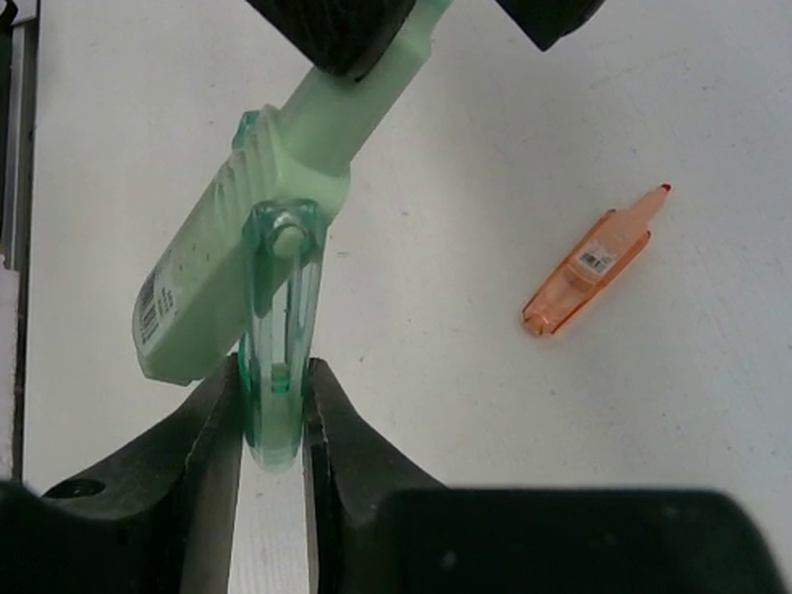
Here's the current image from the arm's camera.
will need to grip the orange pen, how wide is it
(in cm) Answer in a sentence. The breadth of the orange pen is about 2.6 centimetres.
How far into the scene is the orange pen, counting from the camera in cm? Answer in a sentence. The z-distance from the camera to the orange pen is 33.6 centimetres.
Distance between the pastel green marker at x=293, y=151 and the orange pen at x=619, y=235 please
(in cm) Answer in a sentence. The orange pen at x=619, y=235 lies at a distance from the pastel green marker at x=293, y=151 of about 30.1 centimetres.
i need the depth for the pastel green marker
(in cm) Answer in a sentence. From where the picture was taken, the pastel green marker is about 8.8 centimetres away.
